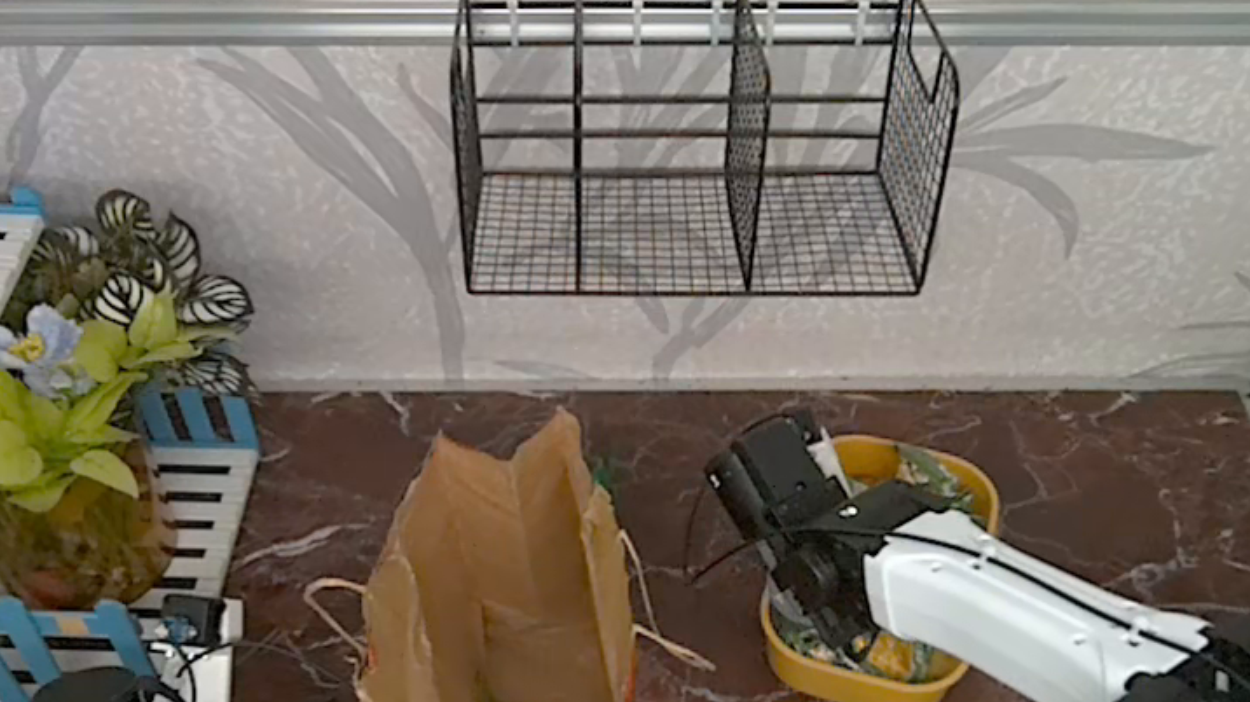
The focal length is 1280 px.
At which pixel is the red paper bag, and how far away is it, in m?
(507, 648), 1.021 m
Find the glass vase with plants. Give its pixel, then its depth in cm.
(114, 295), 90.0 cm
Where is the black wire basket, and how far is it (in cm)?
(603, 144), 108.1 cm
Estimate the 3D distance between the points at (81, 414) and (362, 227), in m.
0.34
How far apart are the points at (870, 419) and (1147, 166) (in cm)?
32.2
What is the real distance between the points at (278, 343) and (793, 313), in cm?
49.5
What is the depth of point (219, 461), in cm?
114.7
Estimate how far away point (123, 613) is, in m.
0.87
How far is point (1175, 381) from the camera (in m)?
1.28
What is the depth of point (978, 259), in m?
1.18
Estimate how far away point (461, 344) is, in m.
1.25
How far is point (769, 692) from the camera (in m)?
1.03
